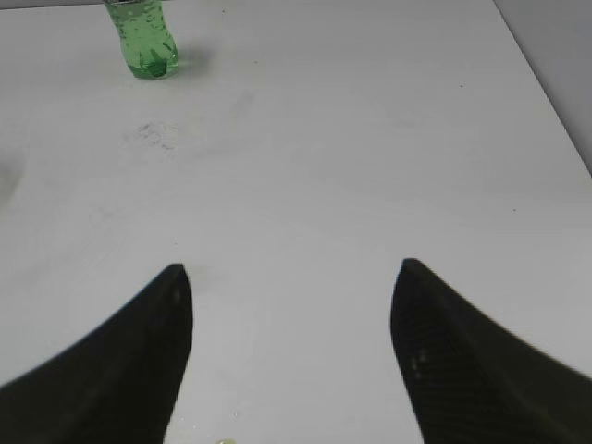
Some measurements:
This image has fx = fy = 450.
1. How far is pixel x=109, y=322 from pixel x=309, y=125?
Options: 843 mm | 409 mm
409 mm
2. Distance of pixel x=31, y=165 relative to pixel x=413, y=300?
Options: 982 mm | 4498 mm | 2101 mm | 459 mm
459 mm
3. Tell me which of pixel x=368, y=137 and pixel x=529, y=263 sits nearer to the lens.
Options: pixel x=368, y=137 | pixel x=529, y=263
pixel x=529, y=263
4. Need the closer of pixel x=309, y=125 and pixel x=413, y=300 to the camera.
Options: pixel x=413, y=300 | pixel x=309, y=125
pixel x=413, y=300
5. For this image, determine the depth of pixel x=254, y=189.
Options: 755 mm | 430 mm
430 mm
